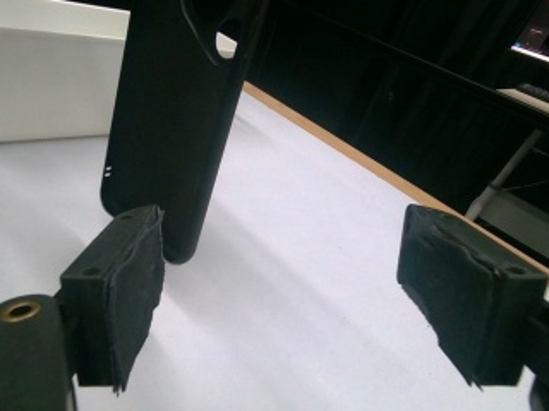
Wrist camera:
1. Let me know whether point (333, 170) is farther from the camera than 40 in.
Nope.
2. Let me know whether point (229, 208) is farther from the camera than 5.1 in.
Yep.
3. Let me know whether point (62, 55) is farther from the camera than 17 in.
Nope.
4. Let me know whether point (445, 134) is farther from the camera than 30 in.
Yep.
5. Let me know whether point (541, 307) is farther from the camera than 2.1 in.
Yep.
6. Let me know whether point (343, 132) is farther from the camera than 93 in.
Nope.
